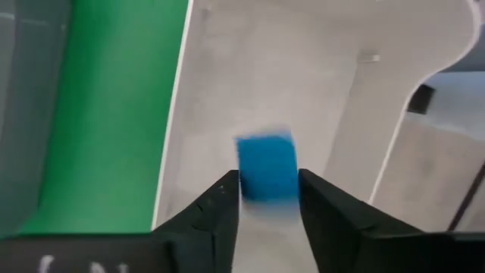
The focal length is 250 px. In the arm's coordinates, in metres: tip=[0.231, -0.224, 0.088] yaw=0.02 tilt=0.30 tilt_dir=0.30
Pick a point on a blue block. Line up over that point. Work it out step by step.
Blue block: at (264, 164)
Where the gripper would land: (267, 181)
Offset right in the image ≈ -0.006 m
Offset up in the image ≈ 0.013 m
Image right, in the arm's axes = (cos(yaw), sin(yaw)) = (cos(0.02), sin(0.02)) = (1.000, 0.020)
Image up, in the arm's axes = (-sin(yaw), cos(yaw)) = (-0.020, 1.000)
Move = offset right × image right + offset up × image up = -0.006 × (1.000, 0.020) + 0.013 × (-0.020, 1.000) = (-0.006, 0.013) m
Goal = tip + move = (0.231, -0.224) + (-0.006, 0.013) = (0.225, -0.211) m
Distance to move = √((-0.006)² + 0.013²) = 0.014 m
Lined up already (within 0.02 m)? 0.014 < 0.02, so yes
